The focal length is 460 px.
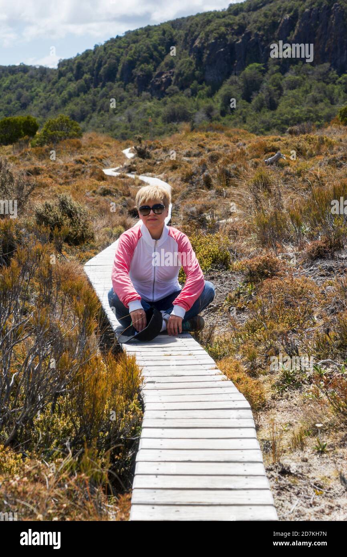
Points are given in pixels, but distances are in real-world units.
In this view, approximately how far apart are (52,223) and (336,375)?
6668 mm

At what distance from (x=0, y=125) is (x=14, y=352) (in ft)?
94.1

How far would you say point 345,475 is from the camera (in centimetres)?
246

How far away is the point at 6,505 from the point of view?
194cm

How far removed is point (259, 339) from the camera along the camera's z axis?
14.1 feet

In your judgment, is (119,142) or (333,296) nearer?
(333,296)

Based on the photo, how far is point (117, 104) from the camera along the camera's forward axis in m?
70.1

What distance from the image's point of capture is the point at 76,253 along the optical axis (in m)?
8.16

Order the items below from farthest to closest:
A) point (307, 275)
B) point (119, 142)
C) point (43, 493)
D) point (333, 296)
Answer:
point (119, 142) → point (307, 275) → point (333, 296) → point (43, 493)

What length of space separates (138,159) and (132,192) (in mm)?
9134

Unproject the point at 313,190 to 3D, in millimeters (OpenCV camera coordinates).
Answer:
(2248, -1408, 7293)

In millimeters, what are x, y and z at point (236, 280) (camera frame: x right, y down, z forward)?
(833, 24, 6051)

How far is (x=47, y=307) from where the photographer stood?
331 centimetres

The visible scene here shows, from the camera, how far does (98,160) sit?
872 inches

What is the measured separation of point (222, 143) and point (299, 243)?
15.2 meters

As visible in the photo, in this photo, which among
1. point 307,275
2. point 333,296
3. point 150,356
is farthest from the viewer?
point 307,275

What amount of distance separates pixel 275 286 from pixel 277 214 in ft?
7.61

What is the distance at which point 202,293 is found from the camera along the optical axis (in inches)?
168

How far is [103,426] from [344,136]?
567 inches

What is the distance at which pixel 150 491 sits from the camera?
6.74ft

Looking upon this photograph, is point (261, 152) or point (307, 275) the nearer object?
point (307, 275)

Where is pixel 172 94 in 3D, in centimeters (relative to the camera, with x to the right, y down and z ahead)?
(-24, -3083, 7644)
